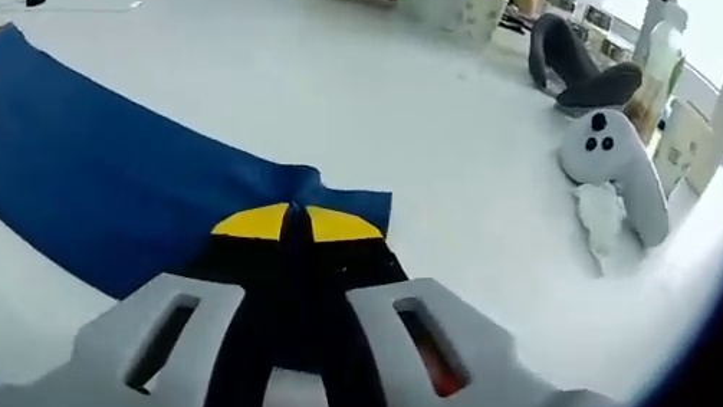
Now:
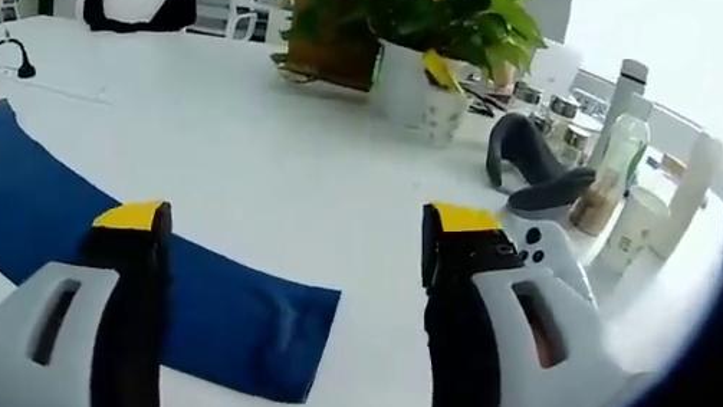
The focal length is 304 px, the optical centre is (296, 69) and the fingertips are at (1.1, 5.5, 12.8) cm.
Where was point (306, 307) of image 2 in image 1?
[360, 211]
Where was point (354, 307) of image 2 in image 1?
[405, 205]
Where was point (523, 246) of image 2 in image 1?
[588, 136]
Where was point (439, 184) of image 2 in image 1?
[484, 80]
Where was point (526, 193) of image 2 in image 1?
[574, 91]
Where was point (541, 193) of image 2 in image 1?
[588, 91]
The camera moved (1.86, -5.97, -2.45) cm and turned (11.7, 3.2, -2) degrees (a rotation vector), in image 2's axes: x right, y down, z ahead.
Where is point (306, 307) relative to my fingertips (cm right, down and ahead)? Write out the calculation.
In image 1: (360, 211)
Lens distortion: too large to triangulate
Depth by eye ≈ 14.7 cm
Right of the camera ≈ 0.6 cm
Down from the camera ≈ 15.0 cm
From the fingertips = (right, down, depth) - fingertips = (0.6, 15.0, 14.7) - (1.1, 5.5, 12.8) = (-0.5, 9.5, 1.9) cm
Between the fingers? no
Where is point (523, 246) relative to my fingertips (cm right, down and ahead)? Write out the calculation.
In image 1: (588, 136)
Lens distortion: too large to triangulate
Depth by eye ≈ 16.2 cm
Right of the camera ≈ 18.5 cm
Down from the camera ≈ 14.4 cm
From the fingertips = (right, down, depth) - fingertips = (18.5, 14.4, 16.2) - (1.1, 5.5, 12.8) = (17.4, 8.9, 3.4) cm
Between the fingers? no
